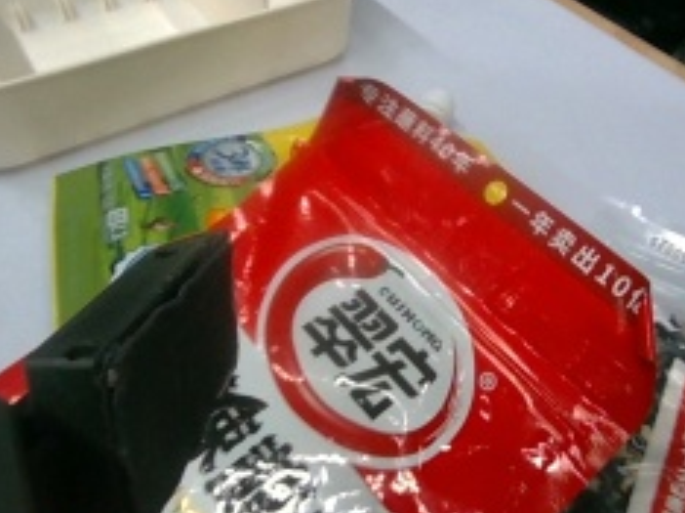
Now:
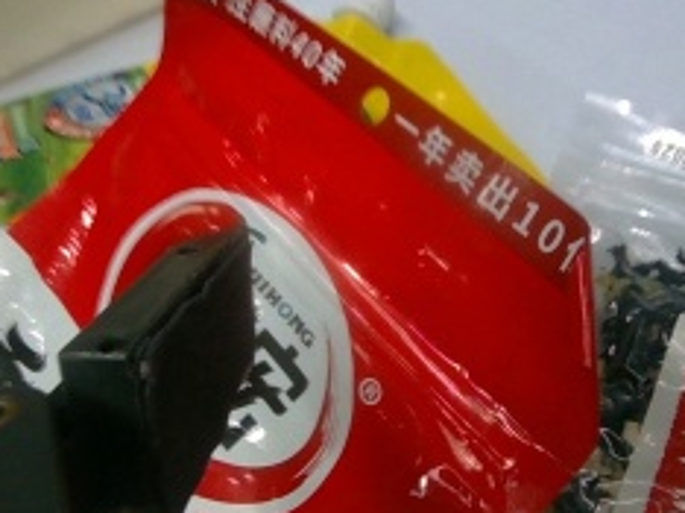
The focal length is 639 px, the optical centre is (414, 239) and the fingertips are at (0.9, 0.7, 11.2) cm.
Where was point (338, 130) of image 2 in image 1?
[465, 205]
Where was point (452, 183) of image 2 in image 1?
[552, 247]
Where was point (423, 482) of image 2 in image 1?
[525, 443]
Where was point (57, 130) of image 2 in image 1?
[198, 176]
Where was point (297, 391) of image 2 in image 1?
[426, 381]
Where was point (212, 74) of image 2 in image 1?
[362, 154]
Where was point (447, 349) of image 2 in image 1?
[546, 356]
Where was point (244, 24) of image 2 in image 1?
[390, 122]
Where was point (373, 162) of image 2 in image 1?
[493, 229]
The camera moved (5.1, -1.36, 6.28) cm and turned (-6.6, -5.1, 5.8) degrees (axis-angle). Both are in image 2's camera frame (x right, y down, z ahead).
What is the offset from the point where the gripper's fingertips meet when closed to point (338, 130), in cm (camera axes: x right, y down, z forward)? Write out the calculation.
Match in image 1: (465, 205)
Lens distortion: small
Without the rotation = (465, 205) rotated by (6.6, 5.1, -5.8) degrees = (516, 122)
Parallax in x = 516 - 338 = 178 px
Pixels from centre = 516 - 414 = 102 px
Depth = (focal length * move right - pixels from centre * move ahead) / parallax = (639 * 5.1 - 102 * 6.28) / 178 = (3258.9 - 640.56) / 178 = 2618.34 / 178 = 14.7 cm
Right of the camera = (x - centre x) * depth / focal length = (338 - 414) * 14.7 / 639 = -1.7 cm
Down from the camera = (y - centre y) * depth / focal length = (130 - 239) * 14.7 / 639 = -2.5 cm
Offset = (right, down, depth) - fingertips = (-1.7, -2.5, 14.7) - (0.9, 0.7, 11.2) = (-2.6, -3.2, 3.5) cm
Between the fingers? no
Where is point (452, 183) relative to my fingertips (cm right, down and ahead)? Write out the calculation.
Match in image 1: (552, 247)
Lens distortion: small
Without the rotation = (552, 247) rotated by (6.6, 5.1, -5.8) degrees = (610, 155)
Parallax in x = 610 - 452 = 158 px
Pixels from centre = 610 - 414 = 196 px
Depth = (focal length * move right - pixels from centre * move ahead) / parallax = (639 * 5.1 - 196 * 6.28) / 158 = (3258.9 - 1230.88) / 158 = 2028.02 / 158 = 12.8 cm
Right of the camera = (x - centre x) * depth / focal length = (452 - 414) * 12.8 / 639 = 0.8 cm
Down from the camera = (y - centre y) * depth / focal length = (183 - 239) * 12.8 / 639 = -1.1 cm
Offset = (right, down, depth) - fingertips = (0.8, -1.1, 12.8) - (0.9, 0.7, 11.2) = (-0.1, -1.8, 1.6) cm
Between the fingers? no
